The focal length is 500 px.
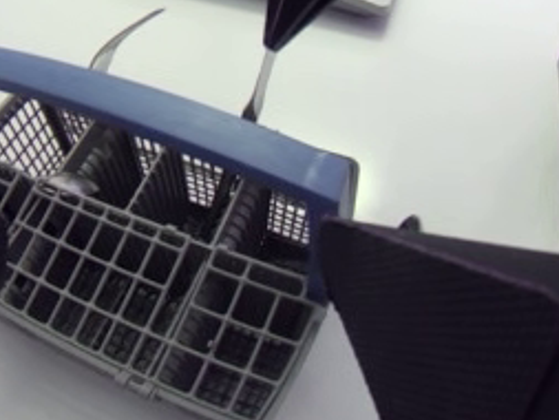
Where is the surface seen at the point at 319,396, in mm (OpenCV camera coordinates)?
(31, 126, 322)

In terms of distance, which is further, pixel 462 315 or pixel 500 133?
pixel 500 133

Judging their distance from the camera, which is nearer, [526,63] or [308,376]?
[308,376]

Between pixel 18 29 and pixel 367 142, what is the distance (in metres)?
0.40

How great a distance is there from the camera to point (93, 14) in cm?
49.6

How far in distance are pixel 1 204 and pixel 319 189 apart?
7.45 inches

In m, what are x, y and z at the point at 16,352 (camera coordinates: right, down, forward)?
(-0.179, 0.112, 0.316)

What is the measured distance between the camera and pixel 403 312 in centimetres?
7.5

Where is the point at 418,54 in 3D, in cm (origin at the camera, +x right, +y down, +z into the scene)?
(14.7, -15.0, 48.2)

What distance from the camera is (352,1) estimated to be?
474 mm

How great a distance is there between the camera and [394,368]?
77 millimetres

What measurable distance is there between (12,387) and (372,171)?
321 mm

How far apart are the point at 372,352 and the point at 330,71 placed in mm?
411

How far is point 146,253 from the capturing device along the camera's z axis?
23.4 cm

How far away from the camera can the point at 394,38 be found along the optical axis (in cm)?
49.3

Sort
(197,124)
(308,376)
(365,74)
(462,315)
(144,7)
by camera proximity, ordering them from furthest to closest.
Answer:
(144,7), (365,74), (308,376), (197,124), (462,315)

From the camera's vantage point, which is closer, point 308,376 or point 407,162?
point 308,376

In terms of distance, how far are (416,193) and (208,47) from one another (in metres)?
0.25

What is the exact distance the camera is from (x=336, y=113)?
17.32 inches

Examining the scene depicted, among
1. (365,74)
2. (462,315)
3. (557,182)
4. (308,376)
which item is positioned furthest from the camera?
(365,74)

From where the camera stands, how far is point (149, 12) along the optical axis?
1.640 ft

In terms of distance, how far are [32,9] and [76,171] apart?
35.8cm

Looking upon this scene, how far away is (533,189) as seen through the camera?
408 millimetres
